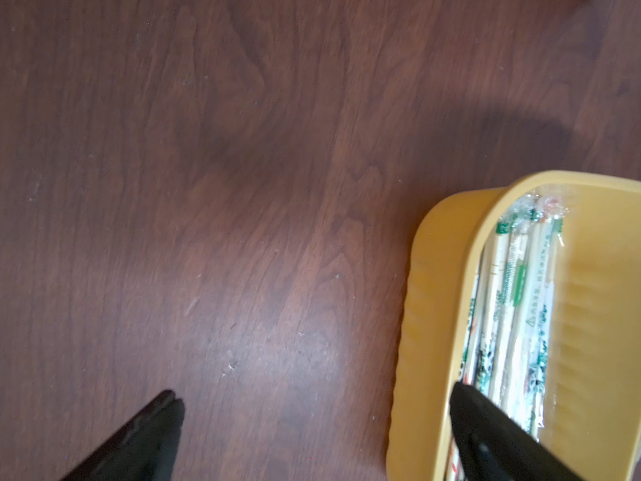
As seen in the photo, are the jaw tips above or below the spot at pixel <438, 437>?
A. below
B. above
B
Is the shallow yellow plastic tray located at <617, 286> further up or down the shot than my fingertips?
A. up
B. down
A
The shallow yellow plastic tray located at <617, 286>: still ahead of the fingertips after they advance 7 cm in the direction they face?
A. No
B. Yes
B
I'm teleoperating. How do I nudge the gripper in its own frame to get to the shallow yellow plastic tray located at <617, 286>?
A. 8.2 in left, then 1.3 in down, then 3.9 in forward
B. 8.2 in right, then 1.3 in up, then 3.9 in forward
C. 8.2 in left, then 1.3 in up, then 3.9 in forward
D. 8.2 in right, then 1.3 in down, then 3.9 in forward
D
